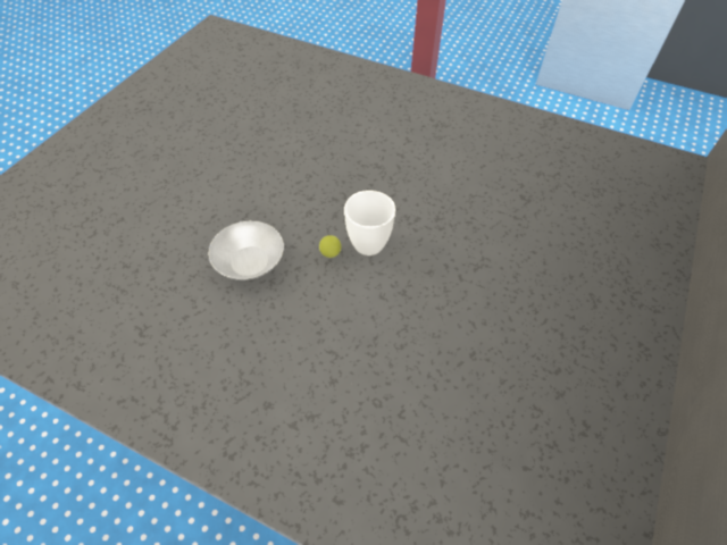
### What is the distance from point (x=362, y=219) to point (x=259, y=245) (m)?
0.19

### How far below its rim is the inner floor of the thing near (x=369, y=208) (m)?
0.09

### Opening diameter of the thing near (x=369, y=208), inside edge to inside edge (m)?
0.08

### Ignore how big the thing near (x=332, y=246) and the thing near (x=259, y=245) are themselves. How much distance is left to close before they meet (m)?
0.06

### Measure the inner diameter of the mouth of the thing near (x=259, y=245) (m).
0.13

